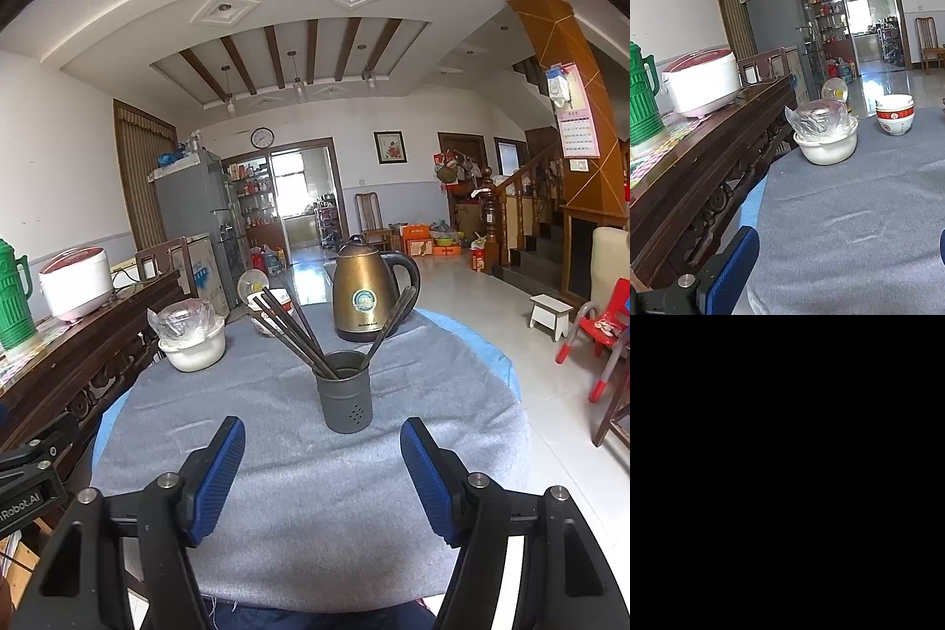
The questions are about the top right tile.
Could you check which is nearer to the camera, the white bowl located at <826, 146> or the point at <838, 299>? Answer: point at <838, 299>
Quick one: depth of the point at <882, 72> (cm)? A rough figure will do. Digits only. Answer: 441
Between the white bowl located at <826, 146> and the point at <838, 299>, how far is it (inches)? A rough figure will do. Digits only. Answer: 16
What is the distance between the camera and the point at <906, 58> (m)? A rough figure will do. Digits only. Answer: 4.07
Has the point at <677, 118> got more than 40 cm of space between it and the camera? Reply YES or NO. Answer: YES
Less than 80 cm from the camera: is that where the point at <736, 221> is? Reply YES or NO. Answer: YES
